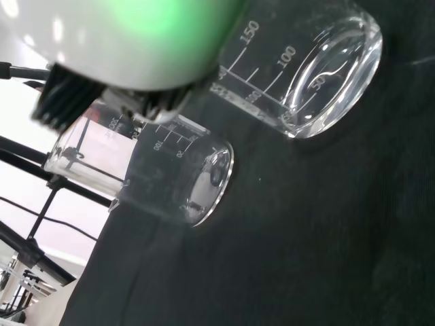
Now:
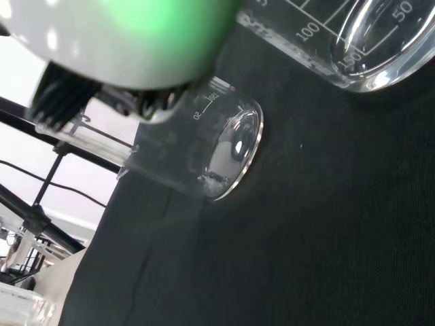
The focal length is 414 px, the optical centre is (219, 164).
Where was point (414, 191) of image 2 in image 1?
[329, 212]
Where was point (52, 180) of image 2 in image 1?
[46, 215]
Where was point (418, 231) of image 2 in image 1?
[330, 240]
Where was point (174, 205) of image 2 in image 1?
[160, 232]
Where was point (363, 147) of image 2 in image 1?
[301, 180]
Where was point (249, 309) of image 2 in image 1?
[218, 312]
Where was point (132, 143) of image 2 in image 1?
[123, 178]
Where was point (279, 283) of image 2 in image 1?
[240, 289]
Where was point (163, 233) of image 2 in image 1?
[150, 257]
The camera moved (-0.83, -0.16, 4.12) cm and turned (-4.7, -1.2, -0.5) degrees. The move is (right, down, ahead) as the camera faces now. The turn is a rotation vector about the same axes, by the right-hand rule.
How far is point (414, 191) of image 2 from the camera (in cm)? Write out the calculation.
Match in image 1: (329, 212)
Lens distortion: small
Corrected for the turn = (329, 212) rotated by (4.7, 1.2, 0.5) degrees = (337, 179)
Parallax in x = 337 − 414 = -77 px
Pixels from centre = 337 − 219 = 118 px
Depth = (focal length × move right − pixels from centre × move ahead) ÷ parallax = (414 × (-0.83) − 118 × 4.12) ÷ (-77) = (-343.62 − 486.16) ÷ (-77) = -829.78 ÷ (-77) = 10.8 cm
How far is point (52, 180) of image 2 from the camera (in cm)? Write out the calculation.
Match in image 1: (46, 215)
Lens distortion: small
Corrected for the turn = (46, 215) rotated by (4.7, 1.2, 0.5) degrees = (57, 179)
Parallax in x = 57 − 52 = 5 px, too small to triangulate
Estimated depth ≈ 65.7 cm
